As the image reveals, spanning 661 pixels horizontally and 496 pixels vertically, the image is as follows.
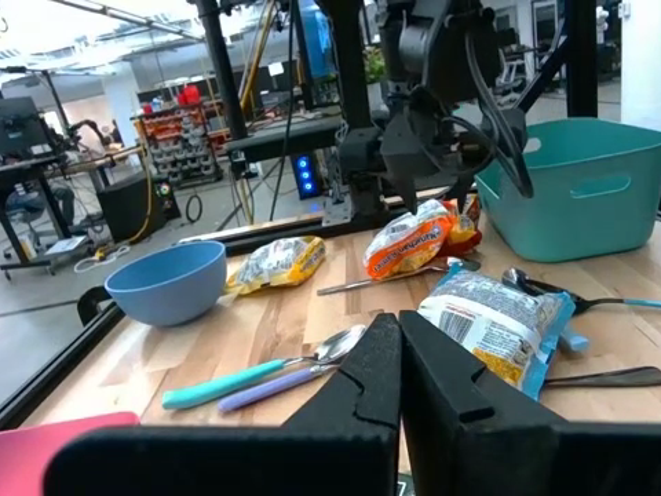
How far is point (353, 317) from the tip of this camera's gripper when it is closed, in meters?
0.377

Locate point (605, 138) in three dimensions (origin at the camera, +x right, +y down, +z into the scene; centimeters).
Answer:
(37.5, -15.0, 58.7)

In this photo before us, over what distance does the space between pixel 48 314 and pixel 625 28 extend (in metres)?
4.276

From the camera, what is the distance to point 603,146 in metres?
0.591

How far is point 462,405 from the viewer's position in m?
0.062

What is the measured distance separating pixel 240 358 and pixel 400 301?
7.10 inches

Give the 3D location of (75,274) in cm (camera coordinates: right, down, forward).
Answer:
(-179.8, 19.1, 322.1)

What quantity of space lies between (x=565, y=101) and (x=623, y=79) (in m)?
3.321

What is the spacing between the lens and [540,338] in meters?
0.322

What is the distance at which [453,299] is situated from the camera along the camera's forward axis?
350 mm

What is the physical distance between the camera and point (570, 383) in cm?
31.6

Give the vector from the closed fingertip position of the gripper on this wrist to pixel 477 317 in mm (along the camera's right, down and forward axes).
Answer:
(95, 32, 221)

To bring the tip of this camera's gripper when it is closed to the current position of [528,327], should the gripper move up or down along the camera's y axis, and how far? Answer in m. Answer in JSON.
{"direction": "down", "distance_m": 0.038}

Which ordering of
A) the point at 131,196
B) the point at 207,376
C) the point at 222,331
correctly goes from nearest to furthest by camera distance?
1. the point at 207,376
2. the point at 222,331
3. the point at 131,196

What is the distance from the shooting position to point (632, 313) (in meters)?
0.379

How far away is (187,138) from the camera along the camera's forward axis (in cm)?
469.3

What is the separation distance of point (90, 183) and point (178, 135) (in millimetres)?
973

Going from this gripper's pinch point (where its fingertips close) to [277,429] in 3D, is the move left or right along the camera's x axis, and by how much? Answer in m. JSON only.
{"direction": "left", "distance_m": 0.020}

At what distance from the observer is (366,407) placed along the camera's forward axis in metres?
0.062

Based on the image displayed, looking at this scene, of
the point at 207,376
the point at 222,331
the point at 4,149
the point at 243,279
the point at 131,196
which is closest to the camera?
the point at 207,376

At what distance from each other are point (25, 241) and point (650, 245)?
13.607 feet

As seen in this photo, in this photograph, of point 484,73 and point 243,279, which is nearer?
point 484,73

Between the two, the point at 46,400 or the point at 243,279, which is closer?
the point at 46,400

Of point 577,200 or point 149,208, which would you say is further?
point 149,208

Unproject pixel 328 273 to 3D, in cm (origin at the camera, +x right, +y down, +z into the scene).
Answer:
(-0.2, 3.4, 60.0)

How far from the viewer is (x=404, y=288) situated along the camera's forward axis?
51.7 cm

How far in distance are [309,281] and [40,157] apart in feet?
11.601
